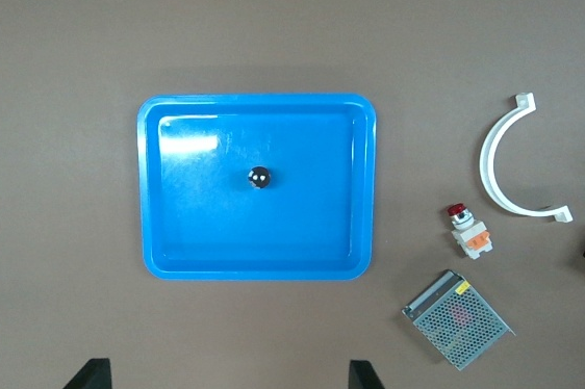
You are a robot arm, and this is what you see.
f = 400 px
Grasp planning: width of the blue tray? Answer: approx. 33.5 centimetres
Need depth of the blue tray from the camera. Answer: approx. 61.3 centimetres
